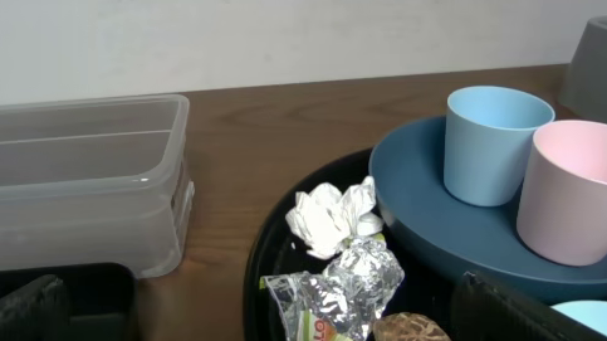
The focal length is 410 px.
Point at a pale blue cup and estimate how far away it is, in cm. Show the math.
Position in the image: (498, 113)
Opposite edges: (494, 205), (502, 88)
Apparent span = √((502 - 494)² + (205 - 88)²) = 117 px
True span ≈ 9.8 cm
Depth = focal length × true span / apparent span = 410 × 9.8 / 117 = 34.3 cm
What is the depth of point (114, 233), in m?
0.29
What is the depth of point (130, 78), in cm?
59.9
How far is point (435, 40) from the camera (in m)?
0.59
